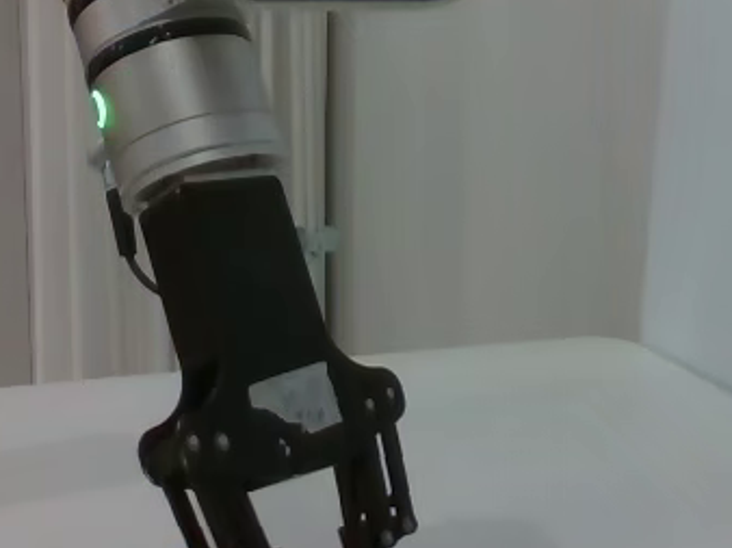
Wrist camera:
What is the direct line distance between the surface at column 616, row 50 and the surface at column 434, row 293?
The distance is about 45.1 centimetres.
Find the depth of the surface at column 616, row 50.
That's 107.5 centimetres.
i need the depth for the surface at column 659, row 414
Roughly 71.6 centimetres.
